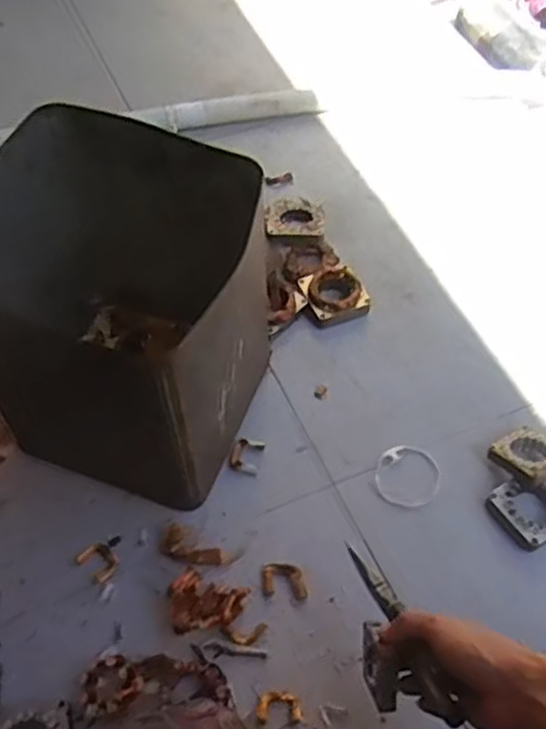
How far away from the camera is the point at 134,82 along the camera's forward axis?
48.44 inches

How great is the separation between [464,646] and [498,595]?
24.6 cm

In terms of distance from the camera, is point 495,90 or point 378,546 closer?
point 378,546

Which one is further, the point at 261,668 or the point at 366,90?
the point at 366,90

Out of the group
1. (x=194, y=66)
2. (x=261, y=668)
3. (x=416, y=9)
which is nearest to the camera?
(x=261, y=668)

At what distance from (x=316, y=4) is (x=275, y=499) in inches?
43.80

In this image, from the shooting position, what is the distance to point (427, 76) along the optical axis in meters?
1.342

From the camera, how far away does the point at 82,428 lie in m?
0.751

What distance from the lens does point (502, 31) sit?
1.496 meters

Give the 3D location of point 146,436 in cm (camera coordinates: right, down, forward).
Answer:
(-12.3, 7.1, 70.5)

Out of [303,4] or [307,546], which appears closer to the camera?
[307,546]

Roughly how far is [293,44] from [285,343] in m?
0.841

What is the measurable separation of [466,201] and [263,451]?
75.1 centimetres

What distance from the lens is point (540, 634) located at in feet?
2.383

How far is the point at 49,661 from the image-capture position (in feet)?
2.305

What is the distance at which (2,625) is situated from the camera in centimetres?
71.7

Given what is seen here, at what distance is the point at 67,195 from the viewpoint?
78.3 cm

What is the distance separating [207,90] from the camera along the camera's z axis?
1.229 m

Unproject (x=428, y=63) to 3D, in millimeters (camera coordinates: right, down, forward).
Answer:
(279, -535, 1348)

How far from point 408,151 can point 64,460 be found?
899 mm

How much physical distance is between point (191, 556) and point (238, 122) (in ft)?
2.401

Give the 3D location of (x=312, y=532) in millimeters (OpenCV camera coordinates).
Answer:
(43, 184, 783)

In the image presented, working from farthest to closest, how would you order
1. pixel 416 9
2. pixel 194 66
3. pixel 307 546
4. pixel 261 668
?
pixel 416 9
pixel 194 66
pixel 307 546
pixel 261 668
